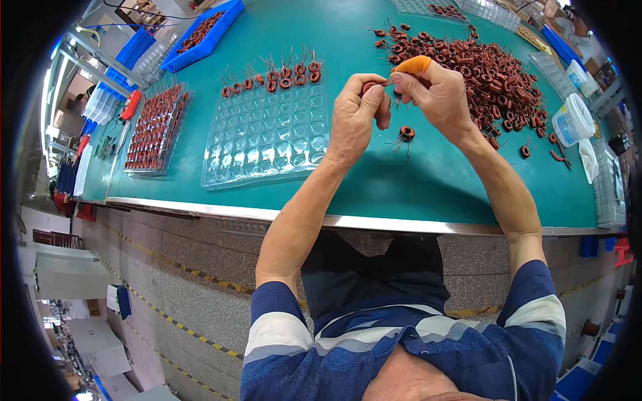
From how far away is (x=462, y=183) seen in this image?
326 mm

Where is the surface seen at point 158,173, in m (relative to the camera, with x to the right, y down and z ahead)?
(-0.471, -0.092, 0.414)

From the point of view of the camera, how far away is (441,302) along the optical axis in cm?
40.3

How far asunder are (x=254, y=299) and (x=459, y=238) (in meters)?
1.069

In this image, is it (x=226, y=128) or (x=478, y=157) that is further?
(x=226, y=128)

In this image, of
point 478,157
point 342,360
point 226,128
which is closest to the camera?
point 342,360

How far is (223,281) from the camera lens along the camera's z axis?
109.7 centimetres

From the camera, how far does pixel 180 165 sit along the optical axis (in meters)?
0.425

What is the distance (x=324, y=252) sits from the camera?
0.524 meters

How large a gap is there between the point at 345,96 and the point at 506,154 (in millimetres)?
368

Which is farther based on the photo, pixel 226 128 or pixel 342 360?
pixel 226 128

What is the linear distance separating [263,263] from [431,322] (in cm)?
27.1

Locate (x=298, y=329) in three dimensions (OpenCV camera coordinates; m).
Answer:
(-0.040, 0.158, 0.230)

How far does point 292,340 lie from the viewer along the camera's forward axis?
20.6 centimetres

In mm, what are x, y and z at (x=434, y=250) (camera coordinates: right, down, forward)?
(275, 114, 479)

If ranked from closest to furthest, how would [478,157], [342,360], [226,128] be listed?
[342,360] → [478,157] → [226,128]

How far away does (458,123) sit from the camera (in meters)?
0.198

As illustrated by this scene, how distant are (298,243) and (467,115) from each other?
0.291 m

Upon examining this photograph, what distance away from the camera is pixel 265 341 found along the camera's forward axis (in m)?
0.194

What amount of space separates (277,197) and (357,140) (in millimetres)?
200

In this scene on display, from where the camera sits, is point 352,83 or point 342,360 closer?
point 342,360

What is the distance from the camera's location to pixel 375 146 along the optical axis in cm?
36.0

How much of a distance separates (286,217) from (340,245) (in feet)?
0.892
